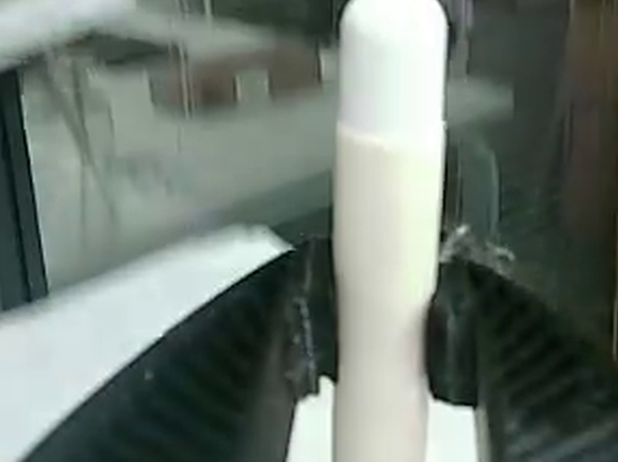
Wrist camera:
How much farther from the camera is pixel (42, 383) than pixel (230, 344)?

Approximately 54.8 cm.

How much farther from the camera is pixel (81, 281) than pixel (364, 355)?

Approximately 69.3 cm.

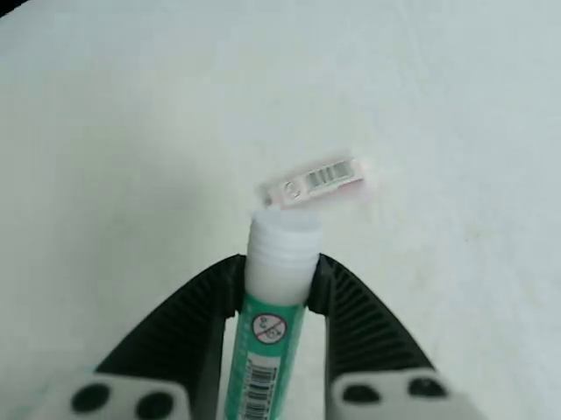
How much farther from the camera is pixel (440, 362) than the glue stick seen at (267, 350)?

Approximately 11.0 cm.

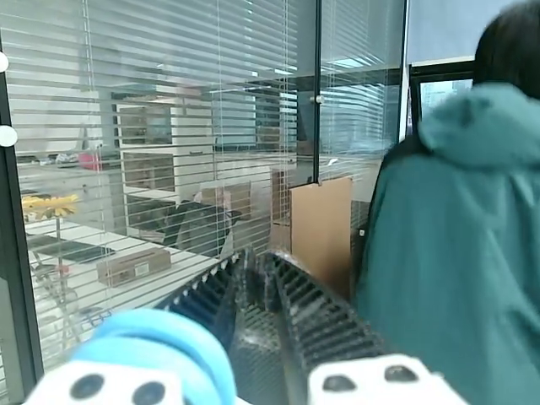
How much farther from the camera is pixel (436, 31) than pixel (157, 91)?

Approximately 121.9 cm.

